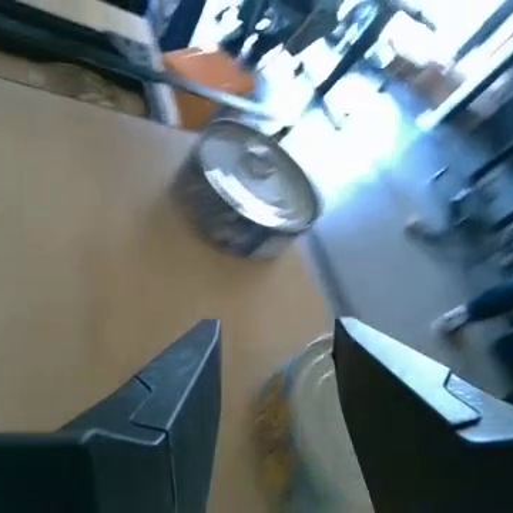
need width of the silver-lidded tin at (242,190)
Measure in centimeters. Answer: 7.5
